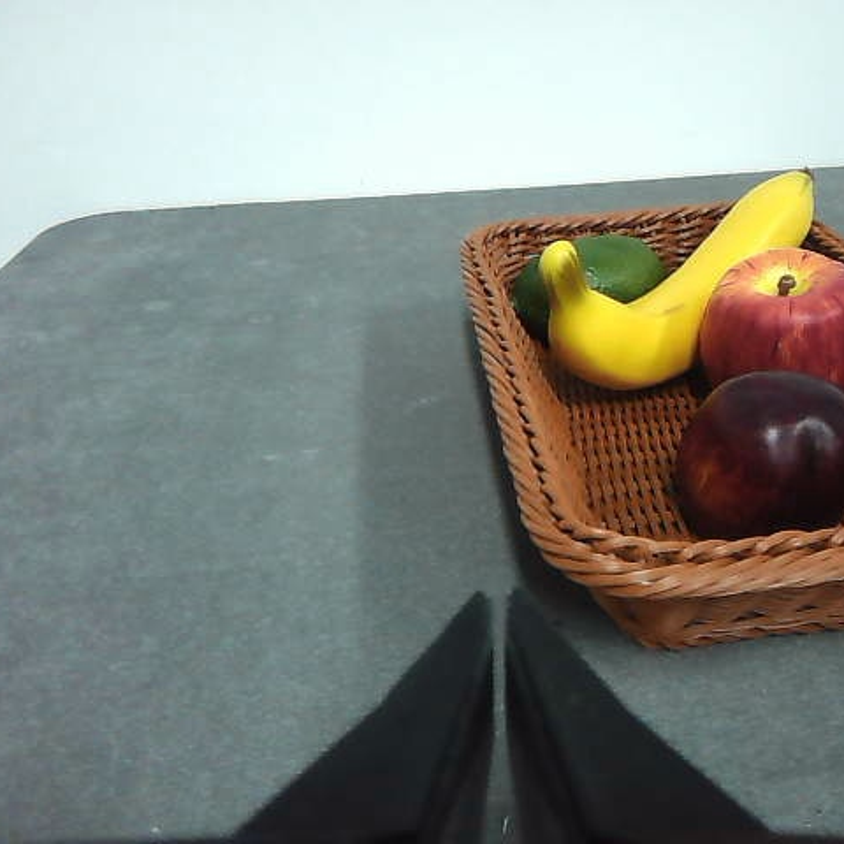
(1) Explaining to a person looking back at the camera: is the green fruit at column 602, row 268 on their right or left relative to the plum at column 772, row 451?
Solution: Right.
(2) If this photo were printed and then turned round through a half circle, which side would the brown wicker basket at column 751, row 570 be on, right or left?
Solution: Left.
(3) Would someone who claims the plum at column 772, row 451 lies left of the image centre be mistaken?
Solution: Yes.
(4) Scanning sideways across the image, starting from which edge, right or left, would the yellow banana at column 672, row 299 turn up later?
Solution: Left.
